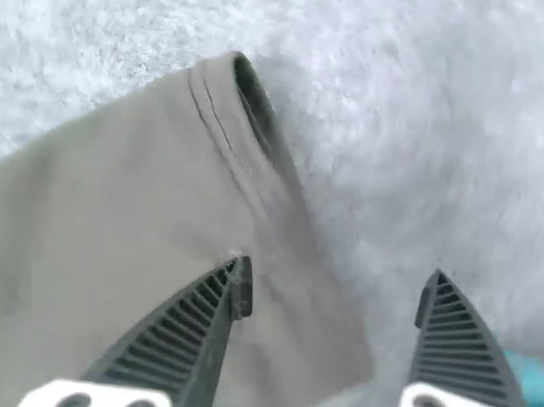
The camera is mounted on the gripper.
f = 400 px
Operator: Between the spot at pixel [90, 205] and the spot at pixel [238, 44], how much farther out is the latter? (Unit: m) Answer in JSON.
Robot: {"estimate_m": 0.047}
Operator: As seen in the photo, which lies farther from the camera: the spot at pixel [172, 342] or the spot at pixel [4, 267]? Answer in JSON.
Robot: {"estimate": "spot at pixel [4, 267]"}
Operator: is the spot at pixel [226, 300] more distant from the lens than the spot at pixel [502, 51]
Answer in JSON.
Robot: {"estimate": false}
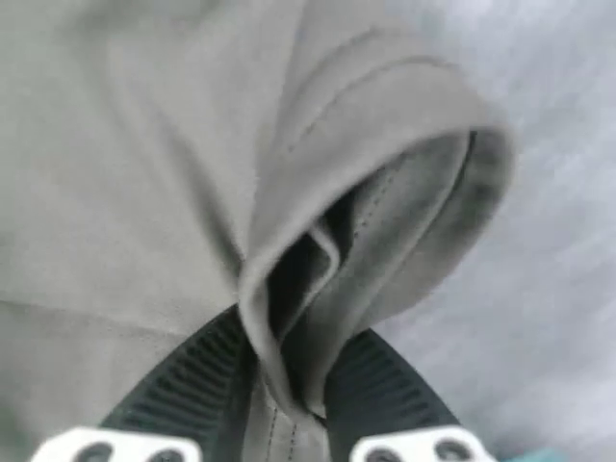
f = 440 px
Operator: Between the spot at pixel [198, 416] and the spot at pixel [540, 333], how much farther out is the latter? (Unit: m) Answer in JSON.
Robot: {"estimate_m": 0.099}
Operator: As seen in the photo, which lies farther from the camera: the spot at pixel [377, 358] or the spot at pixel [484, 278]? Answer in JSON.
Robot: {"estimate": "spot at pixel [484, 278]"}
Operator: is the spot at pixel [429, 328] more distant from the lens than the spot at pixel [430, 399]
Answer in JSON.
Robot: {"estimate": true}
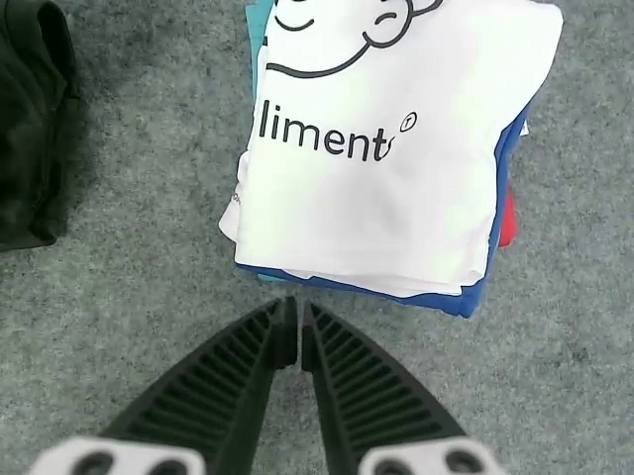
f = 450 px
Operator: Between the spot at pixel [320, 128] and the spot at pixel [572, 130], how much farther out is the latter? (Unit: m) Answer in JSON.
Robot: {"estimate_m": 0.099}
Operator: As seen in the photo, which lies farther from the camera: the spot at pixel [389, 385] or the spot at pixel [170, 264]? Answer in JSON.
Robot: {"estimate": "spot at pixel [170, 264]"}
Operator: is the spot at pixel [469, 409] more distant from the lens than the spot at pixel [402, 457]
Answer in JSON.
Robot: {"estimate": true}
